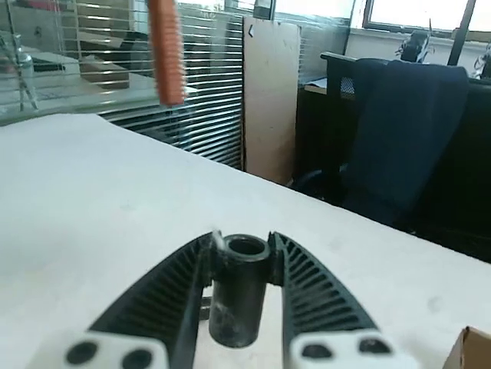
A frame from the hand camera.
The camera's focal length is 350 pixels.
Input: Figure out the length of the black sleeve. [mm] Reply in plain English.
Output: Taking its longest dimension, the black sleeve measures about 41 millimetres.
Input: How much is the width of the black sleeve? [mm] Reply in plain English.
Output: The real width of the black sleeve is roughly 19 millimetres.
